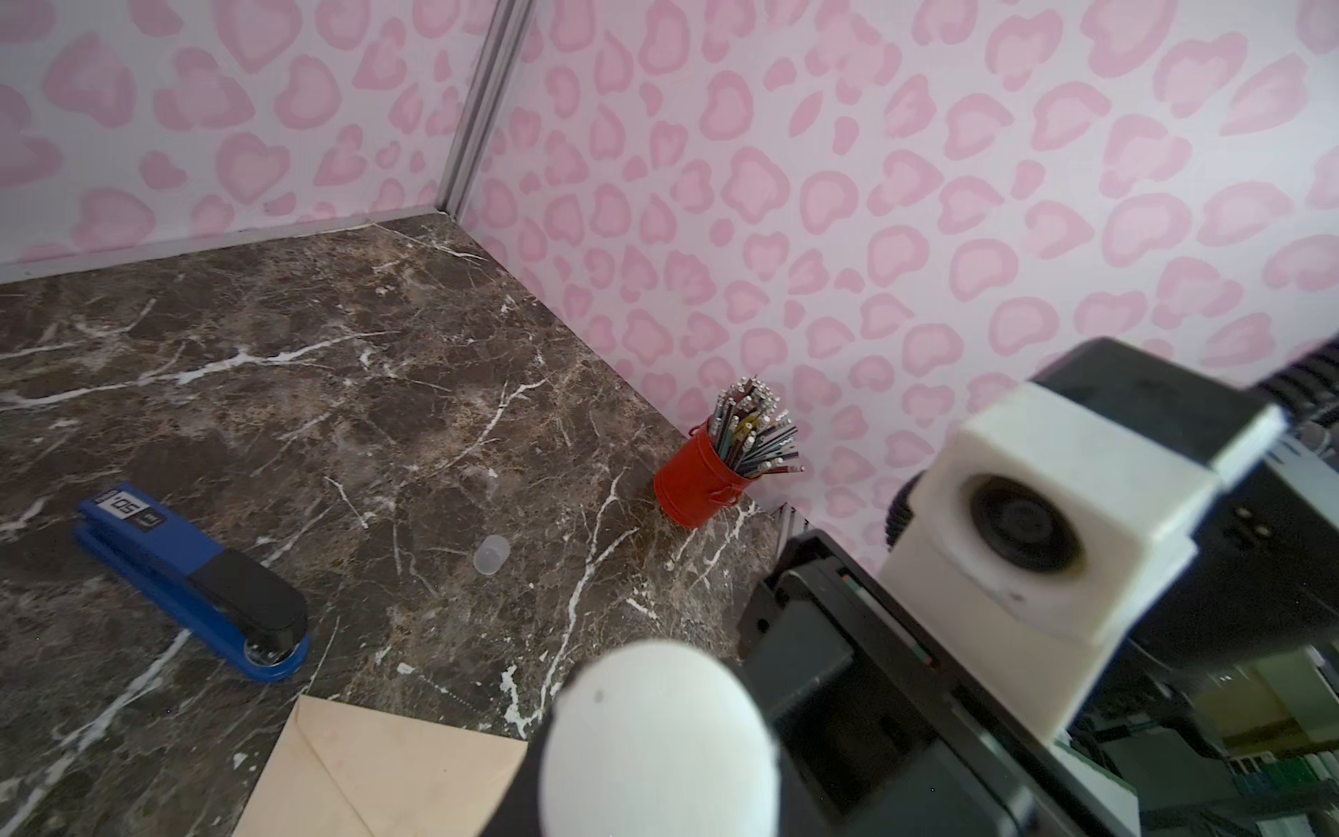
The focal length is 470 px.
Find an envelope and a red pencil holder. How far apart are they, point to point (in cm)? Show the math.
Envelope: pixel (365, 774), depth ≈ 30.1 cm
Red pencil holder: pixel (699, 486), depth ≈ 57.1 cm
Gap in the image plane ≈ 27.8 cm
Depth gap = 57.1 − 30.1 = 27.0 cm
Distance = √(gap in the image plane² + depth gap²) = √(27.8² + 27.0²) = 38.8 cm
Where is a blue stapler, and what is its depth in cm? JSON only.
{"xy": [216, 591], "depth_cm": 27.3}
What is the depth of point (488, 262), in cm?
71.1
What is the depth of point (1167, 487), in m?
0.07
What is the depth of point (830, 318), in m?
0.66
